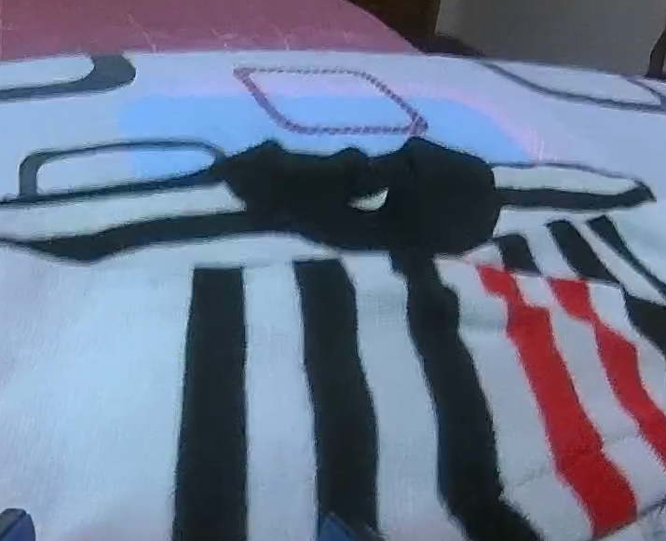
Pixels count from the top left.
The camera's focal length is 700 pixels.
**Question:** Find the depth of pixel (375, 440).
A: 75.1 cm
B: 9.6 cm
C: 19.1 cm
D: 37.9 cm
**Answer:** C

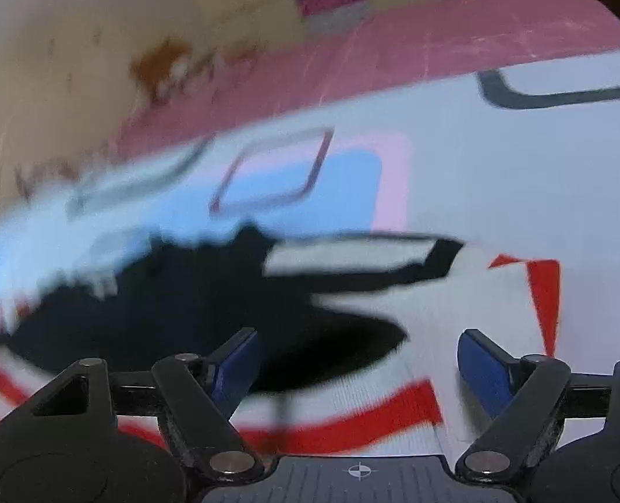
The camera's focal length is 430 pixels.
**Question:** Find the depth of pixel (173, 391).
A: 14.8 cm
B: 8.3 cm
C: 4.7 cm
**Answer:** B

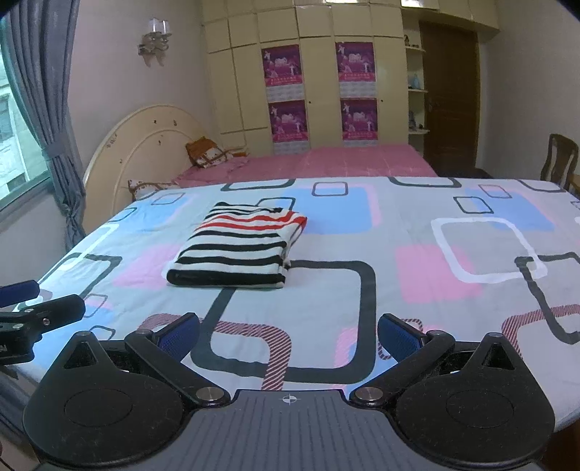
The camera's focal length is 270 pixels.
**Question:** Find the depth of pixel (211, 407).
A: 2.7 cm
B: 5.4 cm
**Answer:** B

